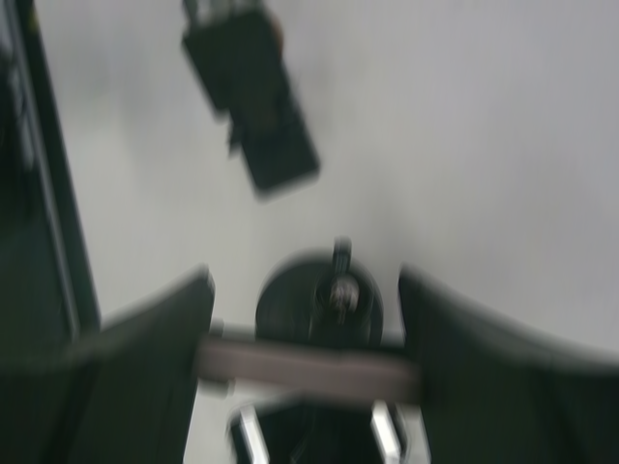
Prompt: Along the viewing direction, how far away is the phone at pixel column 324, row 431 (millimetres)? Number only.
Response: 321

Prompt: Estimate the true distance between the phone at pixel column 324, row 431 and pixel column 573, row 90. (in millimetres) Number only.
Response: 398

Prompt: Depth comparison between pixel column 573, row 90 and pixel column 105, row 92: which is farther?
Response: pixel column 105, row 92

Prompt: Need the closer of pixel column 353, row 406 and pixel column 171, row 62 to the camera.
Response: pixel column 353, row 406

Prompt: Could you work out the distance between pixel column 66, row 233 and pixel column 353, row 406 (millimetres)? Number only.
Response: 341

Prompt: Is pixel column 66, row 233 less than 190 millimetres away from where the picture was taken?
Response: no

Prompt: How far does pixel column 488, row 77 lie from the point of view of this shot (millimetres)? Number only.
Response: 378

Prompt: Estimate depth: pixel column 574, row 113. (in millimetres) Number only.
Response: 361

